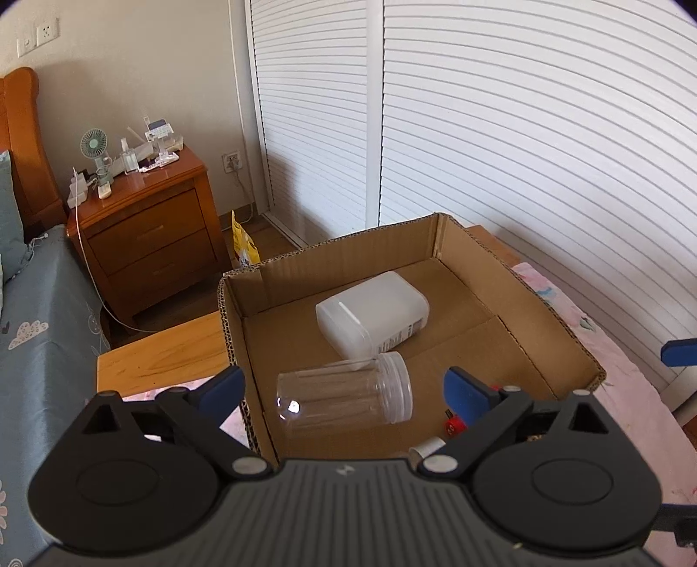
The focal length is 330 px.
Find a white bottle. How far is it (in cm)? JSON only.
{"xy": [366, 319], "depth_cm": 26.4}
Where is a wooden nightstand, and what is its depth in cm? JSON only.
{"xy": [153, 239], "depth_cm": 87.3}
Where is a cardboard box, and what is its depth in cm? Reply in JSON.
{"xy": [490, 326], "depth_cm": 30.2}
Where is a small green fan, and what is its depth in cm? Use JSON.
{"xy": [93, 144], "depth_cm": 72.9}
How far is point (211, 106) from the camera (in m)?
1.074
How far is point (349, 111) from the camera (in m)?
0.726
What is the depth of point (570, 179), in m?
0.369
